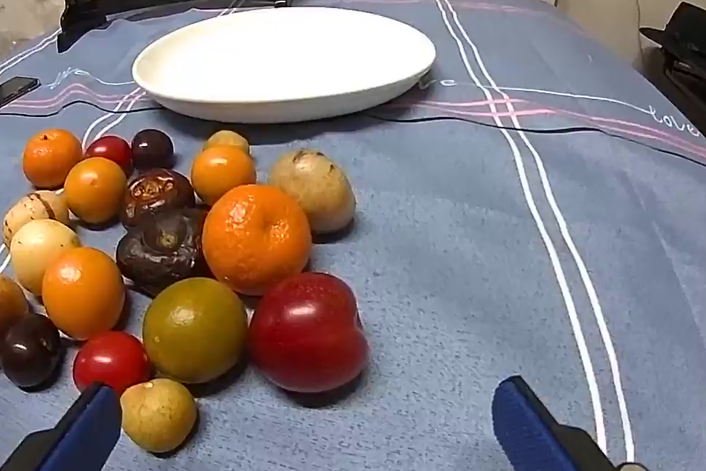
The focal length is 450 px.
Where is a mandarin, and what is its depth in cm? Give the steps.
Position in the image: (257, 237)
Opposite edges: (207, 265), (302, 208)
Size in the image = √((302 - 207)² + (265 - 208)²) = 111 px
Actual size ≈ 4.4 cm
Depth = focal length × actual size / size in the image = 450 × 4.4 / 111 = 17.8 cm
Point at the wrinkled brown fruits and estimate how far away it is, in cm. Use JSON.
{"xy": [163, 246], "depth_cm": 19.1}
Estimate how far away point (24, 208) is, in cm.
20.0
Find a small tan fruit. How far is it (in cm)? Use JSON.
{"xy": [159, 415], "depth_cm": 13.2}
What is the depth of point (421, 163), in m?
0.26
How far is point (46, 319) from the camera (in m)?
0.17
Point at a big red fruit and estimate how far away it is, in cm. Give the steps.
Position in the image: (308, 333)
Opposite edges: (289, 277), (320, 394)
Size in the image = √((320 - 289)² + (394 - 277)²) = 121 px
Actual size ≈ 4.0 cm
Depth = focal length × actual size / size in the image = 450 × 4.0 / 121 = 14.9 cm
